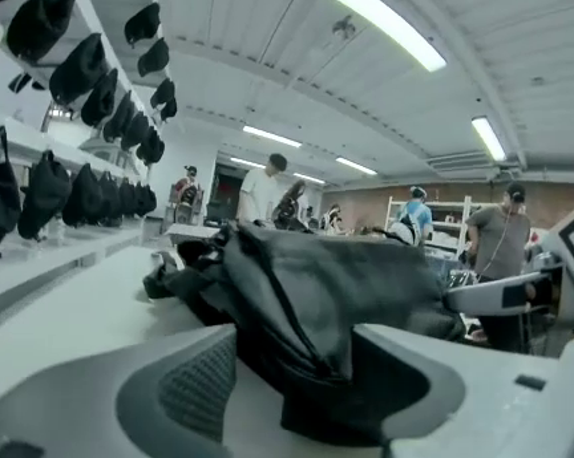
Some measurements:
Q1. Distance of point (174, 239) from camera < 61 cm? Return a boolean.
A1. False

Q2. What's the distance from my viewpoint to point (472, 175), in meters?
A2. 3.032

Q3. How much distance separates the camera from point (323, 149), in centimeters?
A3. 487.5

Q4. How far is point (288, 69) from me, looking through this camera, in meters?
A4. 2.277

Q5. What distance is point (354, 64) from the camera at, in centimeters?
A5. 191.0

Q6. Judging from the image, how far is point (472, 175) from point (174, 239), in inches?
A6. 197.0

